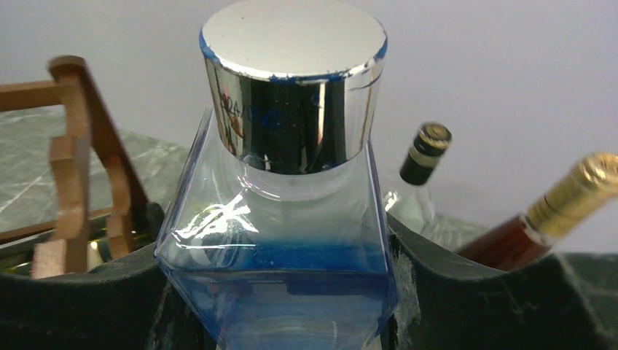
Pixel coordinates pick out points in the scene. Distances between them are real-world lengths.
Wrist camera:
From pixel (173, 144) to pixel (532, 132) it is 59.3 centimetres.
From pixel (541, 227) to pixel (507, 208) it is 33.0 centimetres.
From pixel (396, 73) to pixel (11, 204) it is 60.6 centimetres.
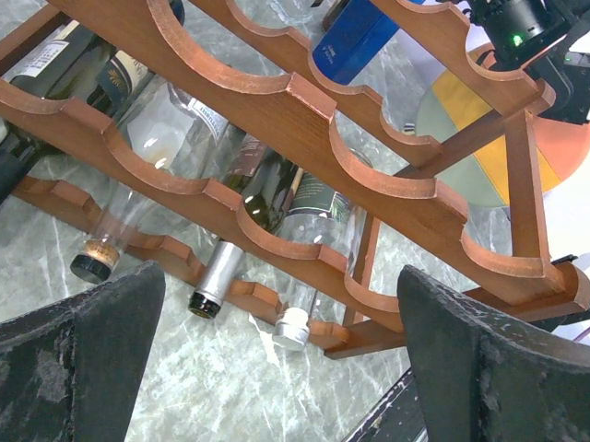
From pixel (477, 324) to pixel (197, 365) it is 32.7 centimetres.
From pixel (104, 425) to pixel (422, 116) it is 63.5 centimetres.
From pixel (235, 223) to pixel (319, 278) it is 8.1 centimetres.
